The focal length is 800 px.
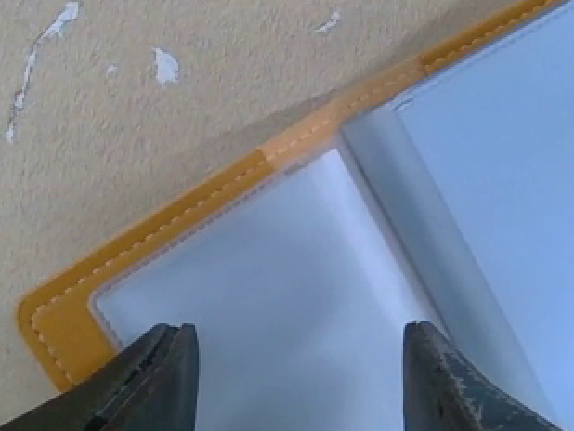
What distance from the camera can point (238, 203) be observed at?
0.162 m

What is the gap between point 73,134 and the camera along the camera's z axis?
16.4 centimetres

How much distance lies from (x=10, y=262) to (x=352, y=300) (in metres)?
0.070

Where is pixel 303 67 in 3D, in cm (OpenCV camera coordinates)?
(0.4, -3.2, 17.3)

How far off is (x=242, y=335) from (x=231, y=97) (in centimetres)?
5.0

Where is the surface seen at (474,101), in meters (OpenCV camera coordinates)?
(0.040, -0.024, 0.167)

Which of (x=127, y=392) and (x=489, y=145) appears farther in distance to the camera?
(x=489, y=145)

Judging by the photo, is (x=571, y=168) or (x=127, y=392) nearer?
(x=127, y=392)

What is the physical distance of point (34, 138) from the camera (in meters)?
0.162

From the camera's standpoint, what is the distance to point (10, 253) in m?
0.163

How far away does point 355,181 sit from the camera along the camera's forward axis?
168 mm

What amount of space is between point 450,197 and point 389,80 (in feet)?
0.098

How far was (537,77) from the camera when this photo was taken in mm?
168

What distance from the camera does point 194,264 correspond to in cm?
16.0

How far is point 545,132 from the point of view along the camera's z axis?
170 mm

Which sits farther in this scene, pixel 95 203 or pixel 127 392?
pixel 95 203

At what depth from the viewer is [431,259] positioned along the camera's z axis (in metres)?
0.173

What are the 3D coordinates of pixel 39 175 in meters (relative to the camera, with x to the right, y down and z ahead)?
(-0.049, -0.008, 0.163)

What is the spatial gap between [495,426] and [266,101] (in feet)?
0.322

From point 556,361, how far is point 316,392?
5.7 centimetres

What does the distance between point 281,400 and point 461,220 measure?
5.4 centimetres
